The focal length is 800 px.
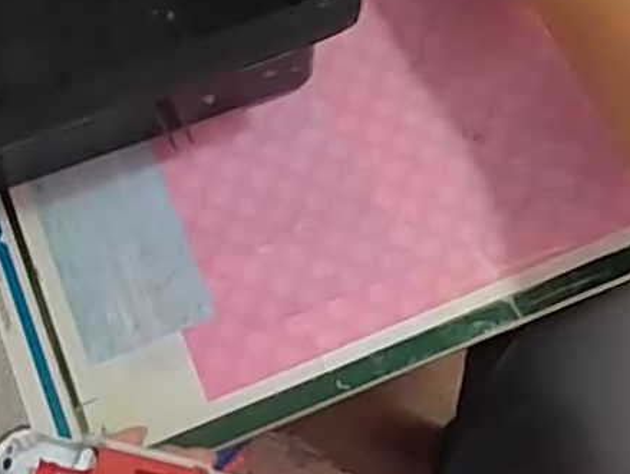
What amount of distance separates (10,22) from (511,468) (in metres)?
0.415

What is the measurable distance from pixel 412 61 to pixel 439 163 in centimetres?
6.1

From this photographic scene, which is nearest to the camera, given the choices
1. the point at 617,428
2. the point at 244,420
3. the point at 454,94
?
the point at 244,420

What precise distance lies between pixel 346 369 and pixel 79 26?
0.784 feet

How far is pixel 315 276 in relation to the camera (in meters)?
0.417

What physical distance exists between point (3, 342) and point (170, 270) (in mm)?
92

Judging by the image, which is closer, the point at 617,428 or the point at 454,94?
the point at 454,94

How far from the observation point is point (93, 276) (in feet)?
1.369

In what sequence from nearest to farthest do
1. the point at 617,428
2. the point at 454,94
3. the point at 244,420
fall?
1. the point at 244,420
2. the point at 454,94
3. the point at 617,428

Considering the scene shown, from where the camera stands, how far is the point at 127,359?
40.8 cm

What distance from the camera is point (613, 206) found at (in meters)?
0.418

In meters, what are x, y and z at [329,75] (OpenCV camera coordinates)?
(0.008, -0.089, 0.448)

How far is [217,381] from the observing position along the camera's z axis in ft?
1.331

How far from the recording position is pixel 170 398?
401mm

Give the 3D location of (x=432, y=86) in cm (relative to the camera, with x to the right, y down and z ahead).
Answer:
(6.4, -8.2, 44.4)

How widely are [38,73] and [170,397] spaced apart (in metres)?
0.188

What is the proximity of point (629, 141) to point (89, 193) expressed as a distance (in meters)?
0.274

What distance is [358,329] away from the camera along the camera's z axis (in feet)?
1.345

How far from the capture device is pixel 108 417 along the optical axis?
15.74 inches

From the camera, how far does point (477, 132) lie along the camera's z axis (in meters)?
0.436

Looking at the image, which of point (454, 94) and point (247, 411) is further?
point (454, 94)

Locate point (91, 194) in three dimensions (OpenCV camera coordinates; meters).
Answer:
(-0.120, -0.023, 0.430)

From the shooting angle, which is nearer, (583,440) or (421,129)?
(421,129)
